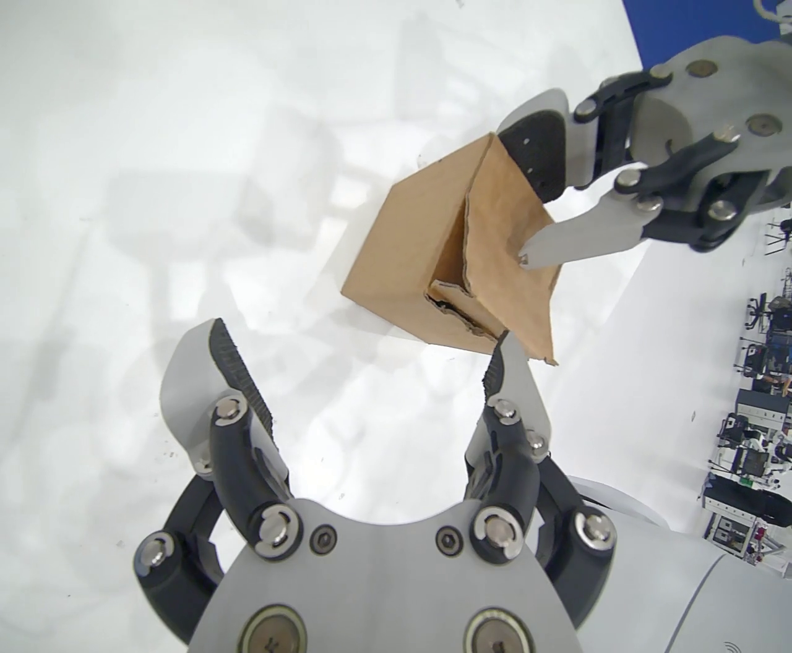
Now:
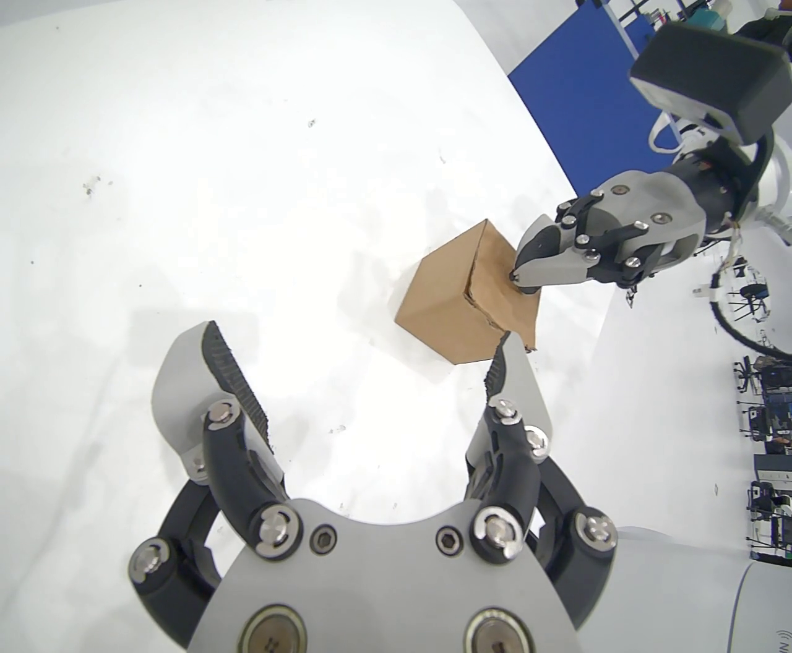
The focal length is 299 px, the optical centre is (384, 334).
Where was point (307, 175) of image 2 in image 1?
[205, 21]
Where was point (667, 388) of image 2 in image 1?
[676, 317]
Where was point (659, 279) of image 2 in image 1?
hidden
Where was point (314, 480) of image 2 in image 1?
hidden
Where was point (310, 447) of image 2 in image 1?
hidden
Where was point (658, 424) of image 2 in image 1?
[656, 352]
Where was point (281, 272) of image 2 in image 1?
[160, 205]
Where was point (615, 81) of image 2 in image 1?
out of view
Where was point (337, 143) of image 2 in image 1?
out of view
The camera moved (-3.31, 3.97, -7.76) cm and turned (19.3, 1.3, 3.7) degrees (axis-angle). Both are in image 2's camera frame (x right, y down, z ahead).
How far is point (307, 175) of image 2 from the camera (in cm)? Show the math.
Match in image 1: (205, 21)
Lens distortion: too large to triangulate
Depth ≈ 24.6 cm
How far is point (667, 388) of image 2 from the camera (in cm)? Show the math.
Match in image 1: (676, 317)
Lens distortion: too large to triangulate
Depth ≈ 255.6 cm
